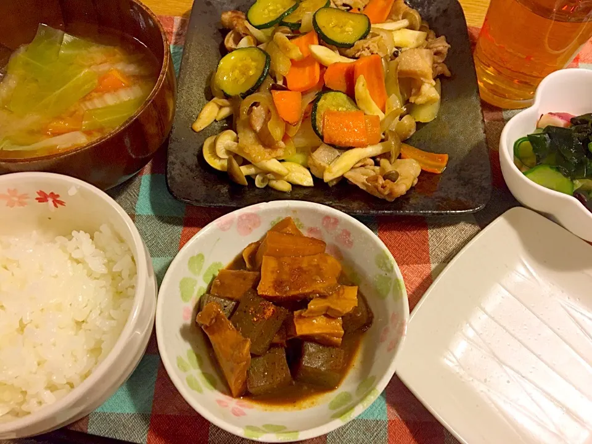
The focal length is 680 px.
Q1. Checking: how far is the zucchini slice located at <340, 26> from my camera right now?
A1. 452 millimetres

Q2. Ignore everything else; how wide is the carrot slice in stir-fry located at <304, 66>?
A2. 19 millimetres

Q3. What's the z-distance of the shimeji mushroom located at <353, 160> from the camera?
A3. 418 millimetres

